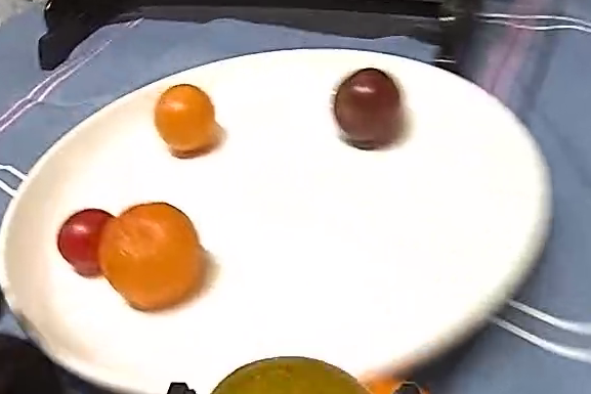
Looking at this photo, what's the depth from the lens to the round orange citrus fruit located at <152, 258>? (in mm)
257 mm

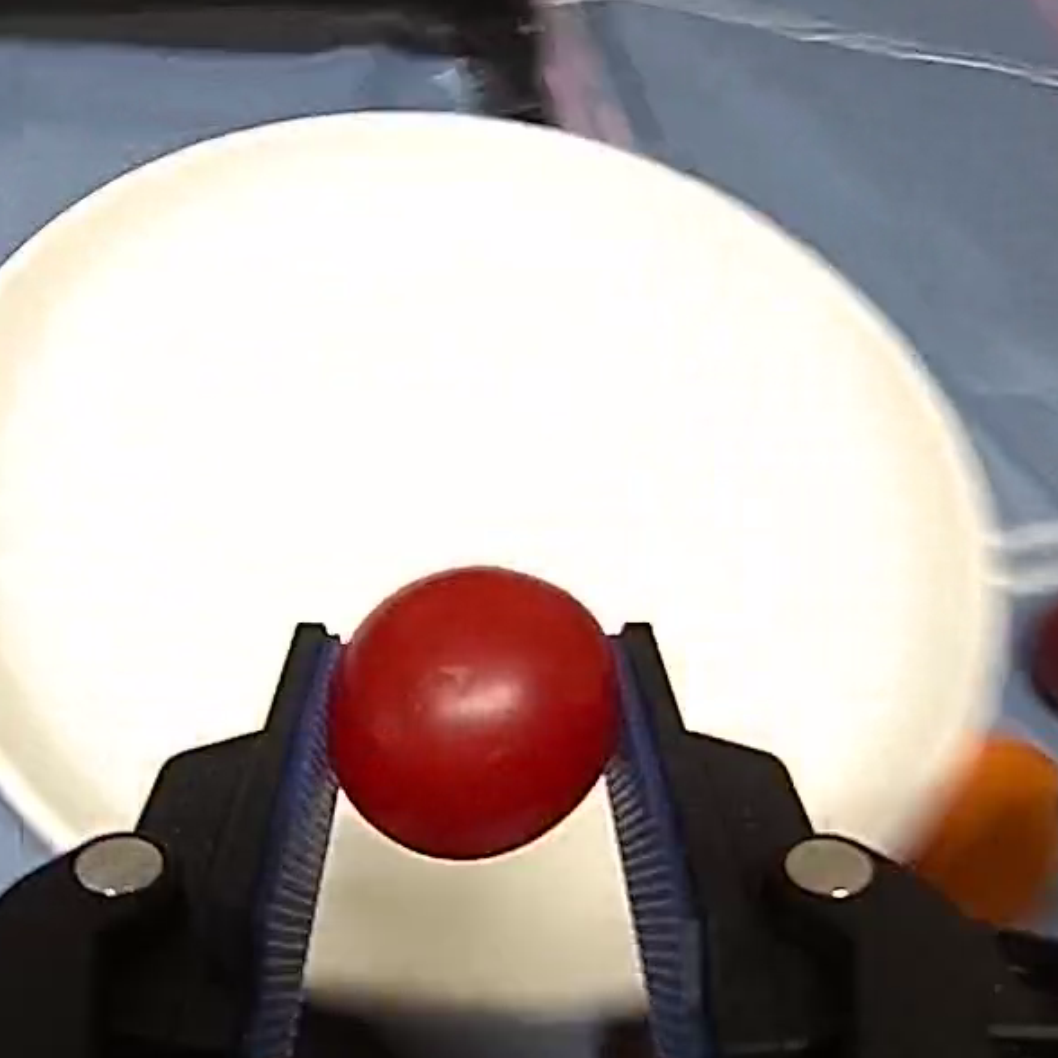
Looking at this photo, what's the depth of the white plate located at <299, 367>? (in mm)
294 mm

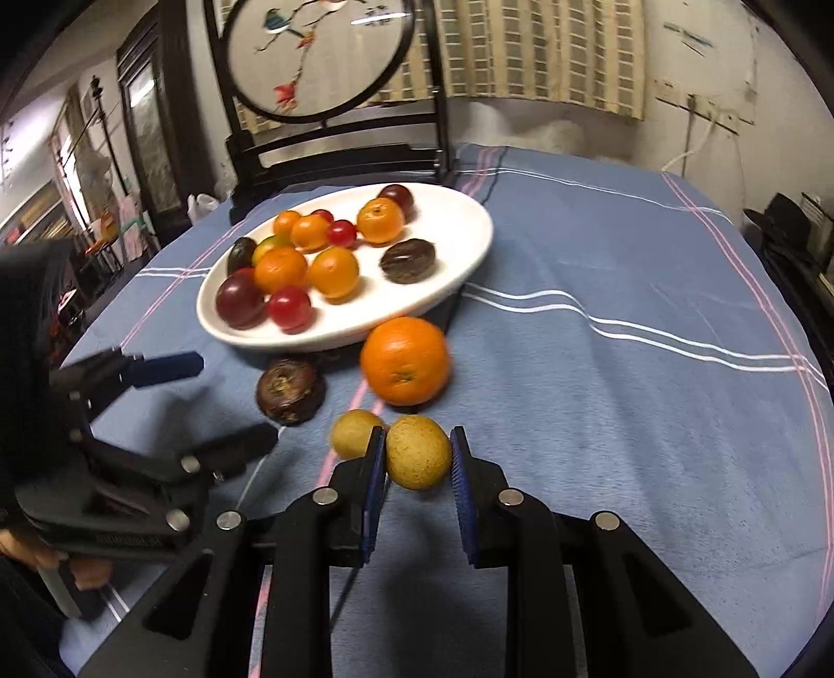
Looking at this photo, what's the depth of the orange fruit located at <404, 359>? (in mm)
148 mm

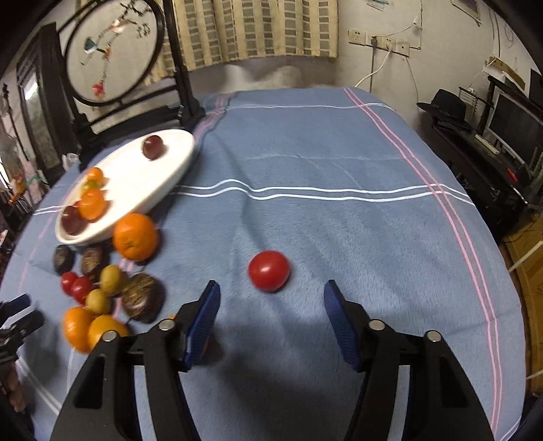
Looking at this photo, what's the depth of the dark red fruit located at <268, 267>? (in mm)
139 mm

